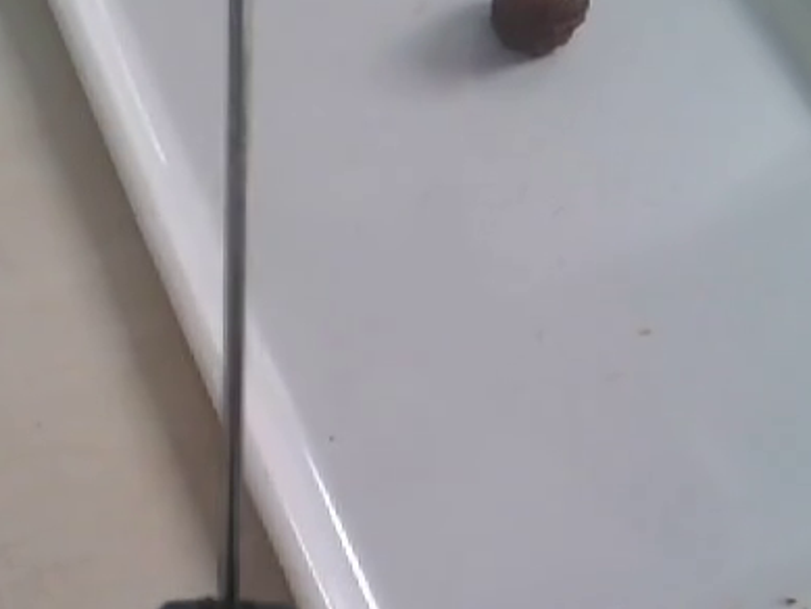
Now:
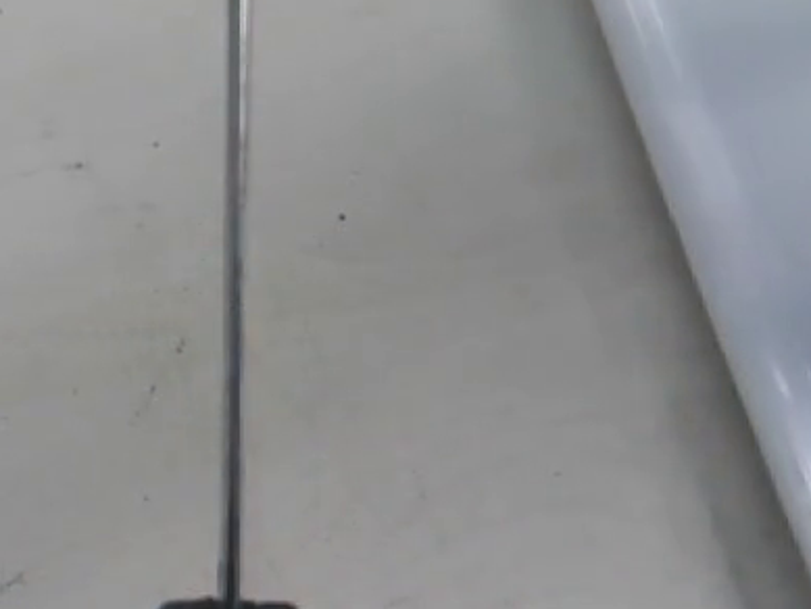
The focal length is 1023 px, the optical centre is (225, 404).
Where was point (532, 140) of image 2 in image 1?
[7, 124]
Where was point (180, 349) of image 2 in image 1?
out of view
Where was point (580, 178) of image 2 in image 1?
[51, 155]
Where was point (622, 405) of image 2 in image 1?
[93, 356]
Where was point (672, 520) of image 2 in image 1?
[139, 454]
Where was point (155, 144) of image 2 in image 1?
out of view
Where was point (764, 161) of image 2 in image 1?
[205, 131]
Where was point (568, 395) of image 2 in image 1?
[45, 351]
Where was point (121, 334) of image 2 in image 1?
out of view
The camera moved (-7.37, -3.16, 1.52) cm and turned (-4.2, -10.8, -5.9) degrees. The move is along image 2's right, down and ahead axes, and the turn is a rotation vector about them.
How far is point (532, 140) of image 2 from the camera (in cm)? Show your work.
In image 1: (7, 124)
Lens distortion: small
With the camera's turn undone = (7, 124) rotated by (4.2, 10.8, 5.9) degrees = (234, 37)
Parallax in x = 234 - 532 = -298 px
Pixels from centre = 234 - 225 = 9 px
Depth = (focal length * move right - pixels from centre * move ahead) / parallax = (1023 * (-7.37) - 9 * 1.52) / (-298) = (-7539.51 - 13.68) / (-298) = -7553.19 / (-298) = 25.3 cm
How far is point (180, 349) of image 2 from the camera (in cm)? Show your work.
In image 1: out of view, so can't triangulate
Depth ~ 25.9 cm
